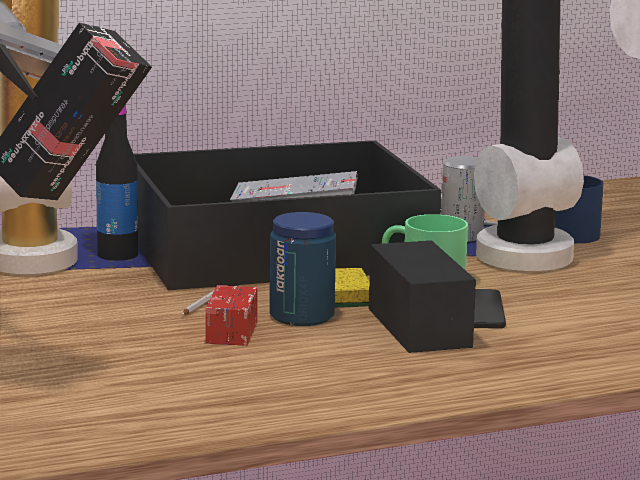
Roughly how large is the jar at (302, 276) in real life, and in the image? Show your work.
Physical size: about 15.1 cm
Edges: (302, 325), (303, 212)
Size in pixels = sqrt((303 - 302)^2 + (325 - 212)^2) = 113 px
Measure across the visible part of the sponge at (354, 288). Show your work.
Physical size: about 4.5 cm
Edges: (335, 288), (368, 288)
Size in pixels = 368 - 335 = 33 px
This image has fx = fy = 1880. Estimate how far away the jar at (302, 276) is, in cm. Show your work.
Distance = focal length * physical size / size in pixels = 1880 * 15.1 / 113 = 251.2 cm
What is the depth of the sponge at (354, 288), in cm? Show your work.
Distance = focal length * physical size / size in pixels = 1880 * 4.5 / 33 = 256.4 cm
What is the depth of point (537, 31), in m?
2.655
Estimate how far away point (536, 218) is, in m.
2.725
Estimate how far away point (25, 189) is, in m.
2.236
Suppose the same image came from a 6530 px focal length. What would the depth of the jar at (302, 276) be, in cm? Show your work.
Distance = focal length * physical size / size in pixels = 6530 * 15.1 / 113 = 872.6 cm
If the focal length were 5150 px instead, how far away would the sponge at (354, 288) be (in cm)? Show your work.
Distance = focal length * physical size / size in pixels = 5150 * 4.5 / 33 = 702.3 cm
